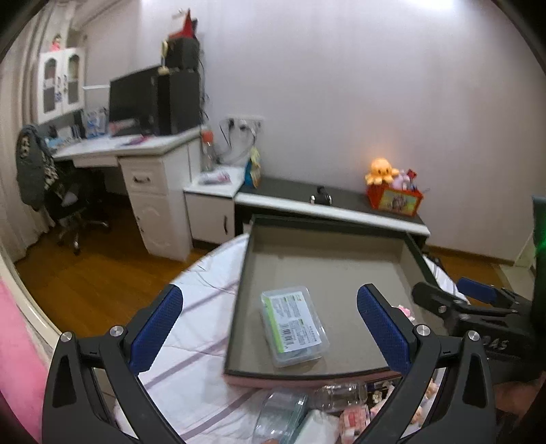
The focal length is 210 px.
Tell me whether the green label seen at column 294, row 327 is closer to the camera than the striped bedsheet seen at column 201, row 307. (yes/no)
yes
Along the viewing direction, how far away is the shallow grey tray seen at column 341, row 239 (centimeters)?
34 cm
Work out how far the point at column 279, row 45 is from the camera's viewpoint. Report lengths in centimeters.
90 cm
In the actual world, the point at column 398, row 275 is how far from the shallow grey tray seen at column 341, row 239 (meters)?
0.13 m
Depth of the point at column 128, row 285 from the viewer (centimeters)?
103 cm
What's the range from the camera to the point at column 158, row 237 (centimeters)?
115 cm
